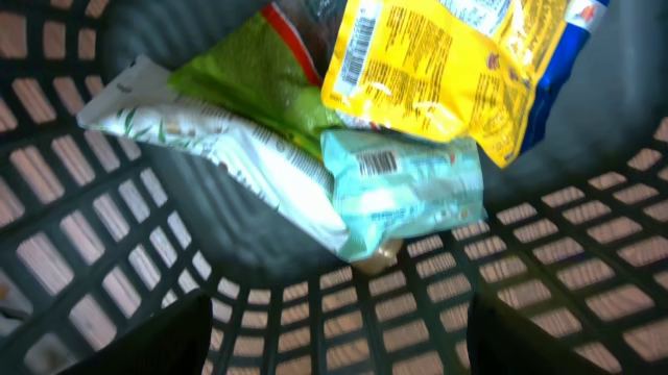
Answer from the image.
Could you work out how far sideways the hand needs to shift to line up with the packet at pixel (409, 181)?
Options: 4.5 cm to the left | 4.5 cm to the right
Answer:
4.5 cm to the right
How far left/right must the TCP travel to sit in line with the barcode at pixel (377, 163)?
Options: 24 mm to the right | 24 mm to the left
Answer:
24 mm to the right
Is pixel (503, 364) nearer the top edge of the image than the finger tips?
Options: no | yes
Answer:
no
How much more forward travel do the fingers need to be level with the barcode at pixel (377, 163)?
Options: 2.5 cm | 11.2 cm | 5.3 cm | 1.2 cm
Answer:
11.2 cm
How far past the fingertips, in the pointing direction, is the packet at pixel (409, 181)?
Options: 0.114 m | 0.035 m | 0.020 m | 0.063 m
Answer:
0.114 m
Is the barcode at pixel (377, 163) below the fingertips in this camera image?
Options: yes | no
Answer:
no
